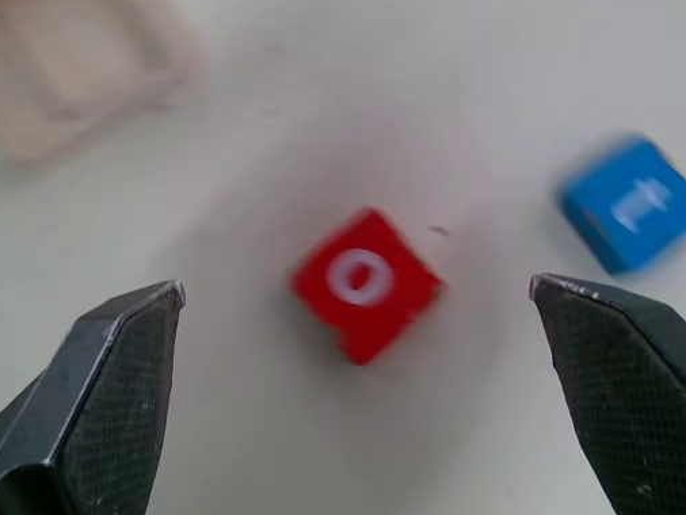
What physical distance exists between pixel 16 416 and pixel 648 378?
0.257ft

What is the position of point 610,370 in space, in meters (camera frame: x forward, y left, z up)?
(0.080, -0.039, -0.016)

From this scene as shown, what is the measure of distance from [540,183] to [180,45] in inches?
4.54

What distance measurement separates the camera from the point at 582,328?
8.8 cm

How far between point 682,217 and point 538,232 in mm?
38

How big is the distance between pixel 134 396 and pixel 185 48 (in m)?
0.119

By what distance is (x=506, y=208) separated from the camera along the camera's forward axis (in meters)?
0.160

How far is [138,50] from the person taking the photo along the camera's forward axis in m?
0.155

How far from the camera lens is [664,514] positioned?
6.9 centimetres

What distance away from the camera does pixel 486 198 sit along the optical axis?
0.160m

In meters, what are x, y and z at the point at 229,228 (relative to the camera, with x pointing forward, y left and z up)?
(0.149, 0.032, 0.008)

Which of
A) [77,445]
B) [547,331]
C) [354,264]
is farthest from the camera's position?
[354,264]

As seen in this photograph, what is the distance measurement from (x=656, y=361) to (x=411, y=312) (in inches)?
2.81

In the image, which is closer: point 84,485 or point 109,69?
point 84,485

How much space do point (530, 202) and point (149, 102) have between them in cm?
11.6

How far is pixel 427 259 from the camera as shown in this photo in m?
0.153

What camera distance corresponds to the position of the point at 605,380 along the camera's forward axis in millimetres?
81

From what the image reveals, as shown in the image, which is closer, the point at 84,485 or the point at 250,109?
the point at 84,485

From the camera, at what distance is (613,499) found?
8.0cm

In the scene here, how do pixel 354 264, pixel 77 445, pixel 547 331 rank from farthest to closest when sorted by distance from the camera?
1. pixel 354 264
2. pixel 547 331
3. pixel 77 445

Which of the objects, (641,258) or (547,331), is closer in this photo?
(547,331)

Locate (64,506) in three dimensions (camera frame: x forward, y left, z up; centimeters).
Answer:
(5.7, 3.1, -2.7)

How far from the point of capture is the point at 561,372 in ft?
0.317
